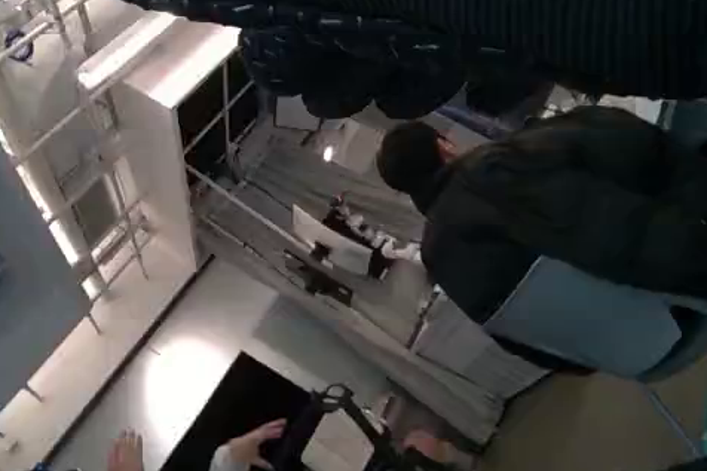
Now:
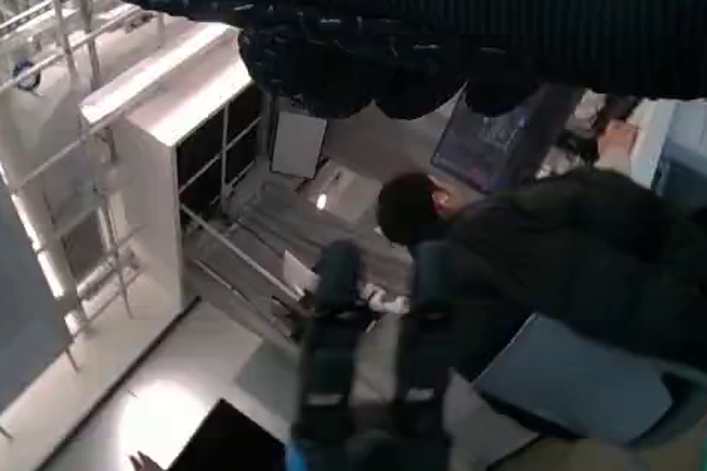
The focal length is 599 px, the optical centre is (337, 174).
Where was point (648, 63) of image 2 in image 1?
on the gripper
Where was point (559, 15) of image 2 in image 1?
on the gripper
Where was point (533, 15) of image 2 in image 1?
on the gripper
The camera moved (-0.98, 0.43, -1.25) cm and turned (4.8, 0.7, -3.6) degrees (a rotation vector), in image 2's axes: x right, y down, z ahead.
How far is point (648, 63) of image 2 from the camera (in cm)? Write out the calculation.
Same point in image 1: it moves with the camera, so can't triangulate
Depth by eye ≈ 5.5 cm
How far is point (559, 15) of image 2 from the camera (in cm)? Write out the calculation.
Same point in image 1: it moves with the camera, so can't triangulate
Depth by eye ≈ 5.7 cm
